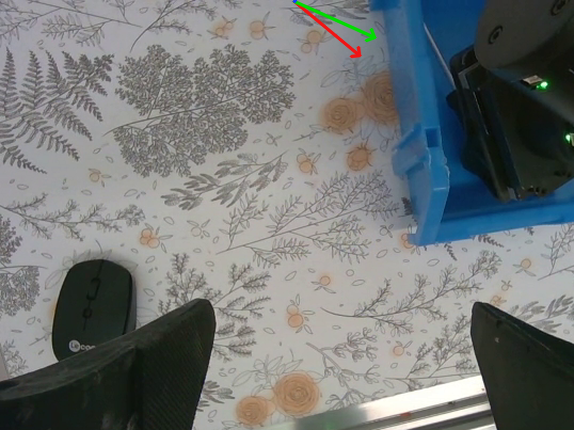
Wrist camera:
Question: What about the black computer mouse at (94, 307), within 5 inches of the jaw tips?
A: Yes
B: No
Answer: B

